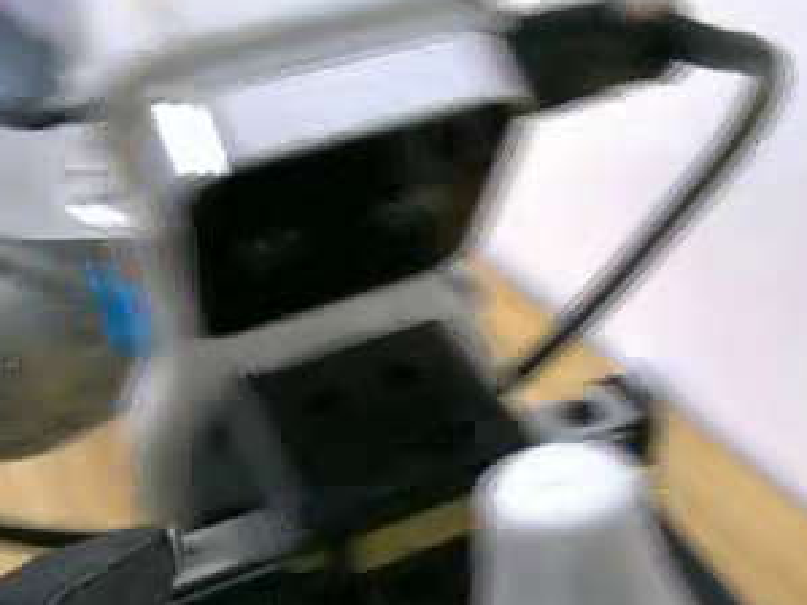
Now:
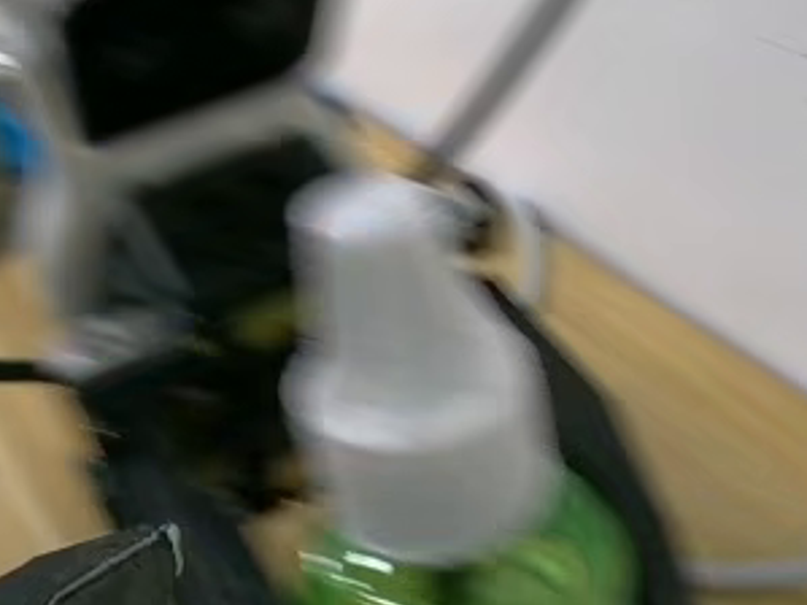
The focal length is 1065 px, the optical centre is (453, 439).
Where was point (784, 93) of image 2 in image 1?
out of view
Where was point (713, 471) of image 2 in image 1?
out of view
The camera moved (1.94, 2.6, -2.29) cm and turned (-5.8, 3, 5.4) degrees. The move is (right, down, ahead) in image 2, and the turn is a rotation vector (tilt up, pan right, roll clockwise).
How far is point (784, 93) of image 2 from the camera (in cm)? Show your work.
Same point in image 1: out of view, so can't triangulate
Depth ≈ 35.4 cm
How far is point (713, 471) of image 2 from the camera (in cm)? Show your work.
Same point in image 1: out of view, so can't triangulate
Depth ≈ 38.1 cm
